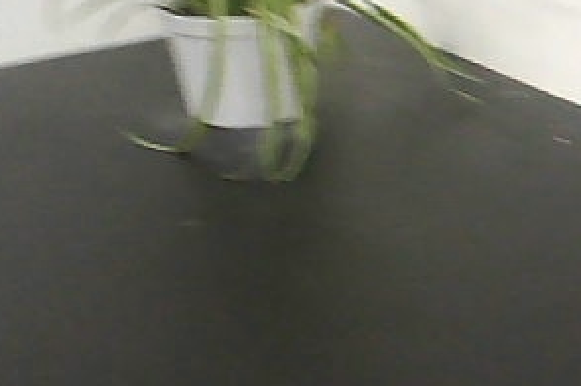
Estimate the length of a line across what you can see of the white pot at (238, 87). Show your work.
True size: about 12.1 cm
Opposite edges: (221, 19), (248, 126)
Apparent size = sqrt((248 - 221)^2 + (126 - 19)^2) = 110 px
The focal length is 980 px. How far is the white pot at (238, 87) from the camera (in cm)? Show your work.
Depth = focal length * true size / apparent size = 980 * 12.1 / 110 = 107.8 cm
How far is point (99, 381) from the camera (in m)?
0.677
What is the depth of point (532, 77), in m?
1.203
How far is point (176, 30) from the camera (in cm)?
105.9
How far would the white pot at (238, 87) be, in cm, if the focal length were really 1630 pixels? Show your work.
Depth = focal length * true size / apparent size = 1630 * 12.1 / 110 = 179.3 cm
